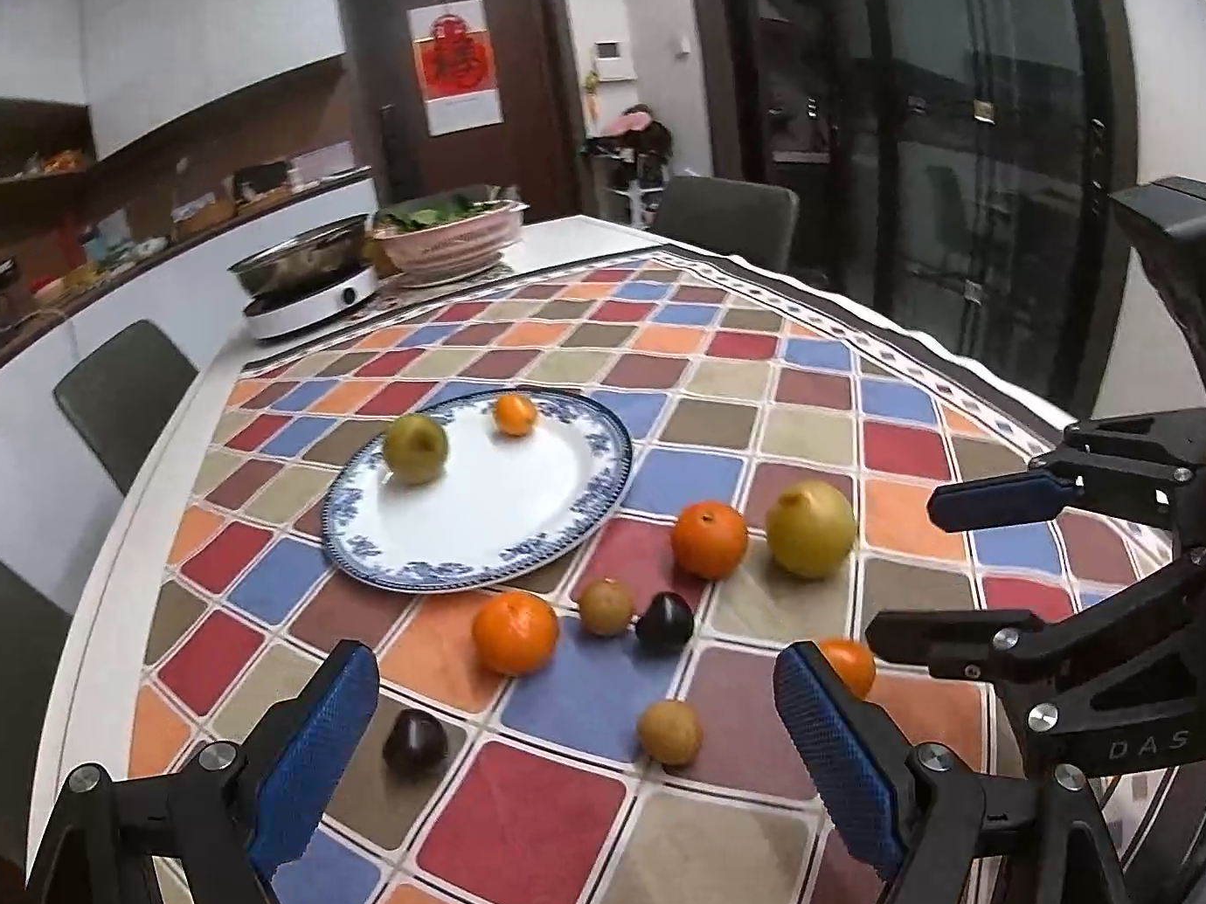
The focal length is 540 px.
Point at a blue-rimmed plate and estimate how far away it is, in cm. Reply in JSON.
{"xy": [584, 508], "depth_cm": 31.6}
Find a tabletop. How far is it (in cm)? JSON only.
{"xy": [800, 394], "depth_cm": 41.0}
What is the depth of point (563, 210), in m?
2.356
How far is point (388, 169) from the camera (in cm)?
192.7
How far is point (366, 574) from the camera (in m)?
0.293
